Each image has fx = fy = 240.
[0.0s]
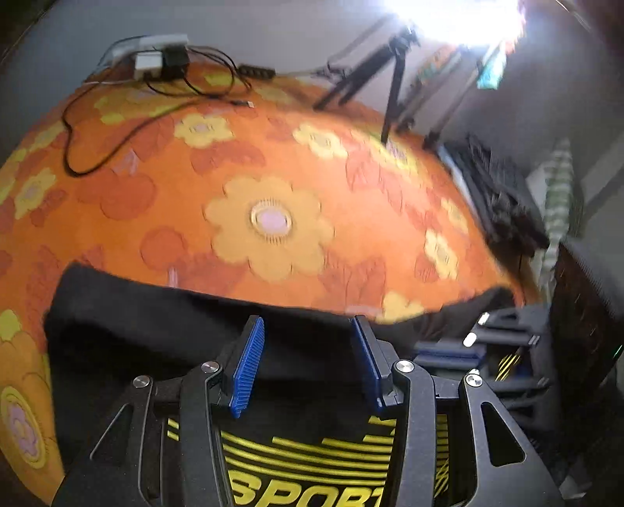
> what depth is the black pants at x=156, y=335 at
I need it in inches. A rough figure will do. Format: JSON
{"value_in": 4}
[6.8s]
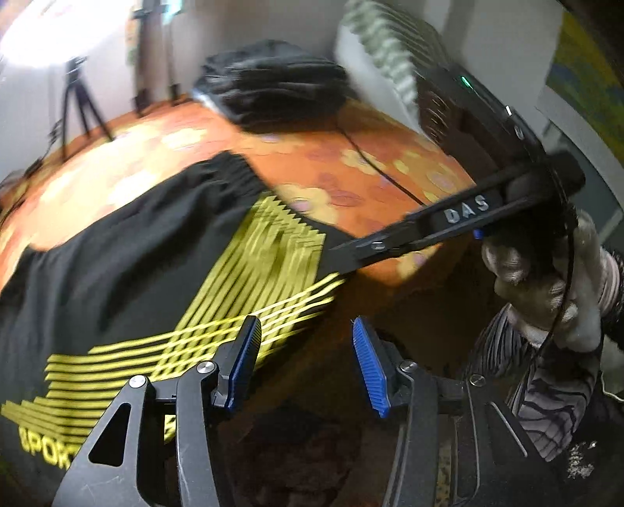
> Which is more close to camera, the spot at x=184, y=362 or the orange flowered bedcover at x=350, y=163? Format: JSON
{"value": "spot at x=184, y=362"}
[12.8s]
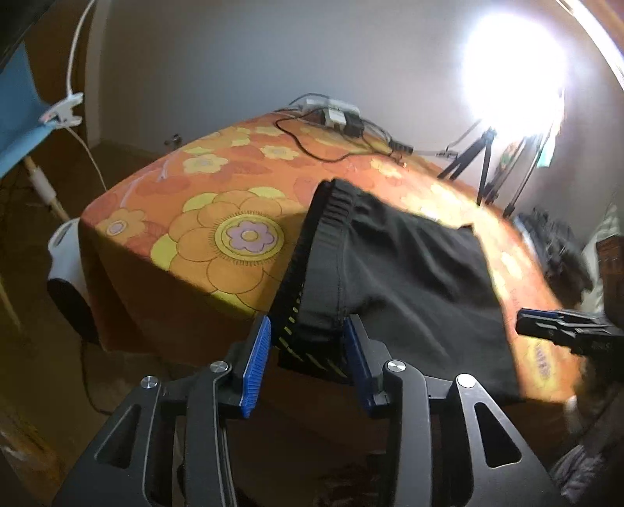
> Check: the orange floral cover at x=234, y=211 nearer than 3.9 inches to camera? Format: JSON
{"value": false}
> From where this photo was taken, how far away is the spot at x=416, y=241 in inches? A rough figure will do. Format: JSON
{"value_in": 8}
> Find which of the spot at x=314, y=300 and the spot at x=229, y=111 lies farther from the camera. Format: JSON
{"value": "spot at x=229, y=111"}
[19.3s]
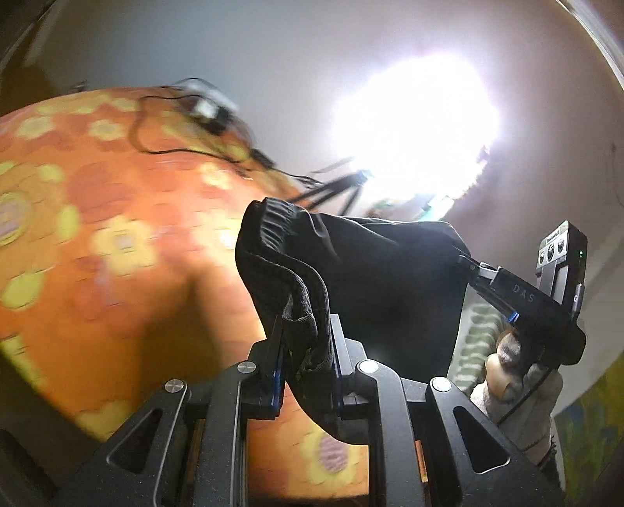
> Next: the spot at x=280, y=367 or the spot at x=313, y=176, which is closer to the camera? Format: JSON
{"value": "spot at x=280, y=367"}
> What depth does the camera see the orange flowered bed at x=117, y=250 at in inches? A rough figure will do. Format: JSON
{"value_in": 7}
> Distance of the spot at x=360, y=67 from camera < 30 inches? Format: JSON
{"value": true}
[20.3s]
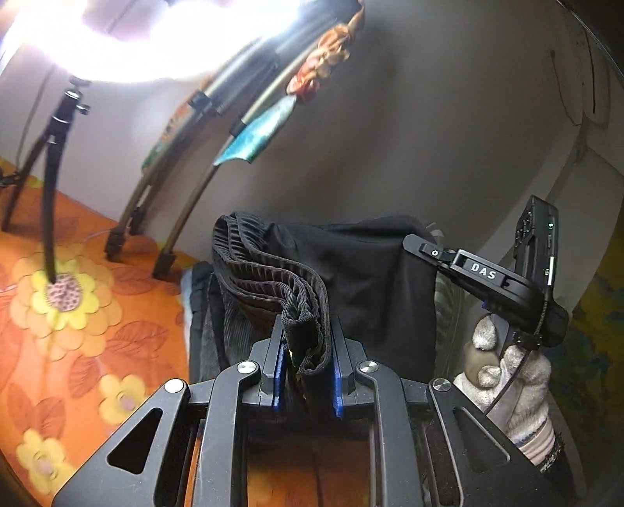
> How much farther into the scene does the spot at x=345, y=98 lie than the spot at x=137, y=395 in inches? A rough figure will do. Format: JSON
{"value_in": 6}
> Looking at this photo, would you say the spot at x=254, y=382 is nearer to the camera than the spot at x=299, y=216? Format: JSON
{"value": true}
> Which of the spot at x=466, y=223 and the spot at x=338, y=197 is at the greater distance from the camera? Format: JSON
{"value": "spot at x=466, y=223"}
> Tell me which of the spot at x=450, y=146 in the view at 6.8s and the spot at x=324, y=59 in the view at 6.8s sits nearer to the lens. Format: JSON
{"value": "spot at x=450, y=146 in the view at 6.8s"}
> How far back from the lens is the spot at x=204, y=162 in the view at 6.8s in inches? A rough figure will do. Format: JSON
{"value_in": 9}
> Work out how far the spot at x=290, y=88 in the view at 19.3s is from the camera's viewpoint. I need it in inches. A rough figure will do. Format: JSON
{"value_in": 18}
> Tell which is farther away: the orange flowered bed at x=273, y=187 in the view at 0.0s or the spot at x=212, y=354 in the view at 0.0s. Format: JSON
{"value": "orange flowered bed at x=273, y=187 in the view at 0.0s"}
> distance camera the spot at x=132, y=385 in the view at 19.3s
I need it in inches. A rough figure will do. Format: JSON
{"value_in": 5}
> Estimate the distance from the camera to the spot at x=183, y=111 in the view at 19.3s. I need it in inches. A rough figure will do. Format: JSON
{"value_in": 16}
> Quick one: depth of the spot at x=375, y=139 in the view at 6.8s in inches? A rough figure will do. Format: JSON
{"value_in": 15}
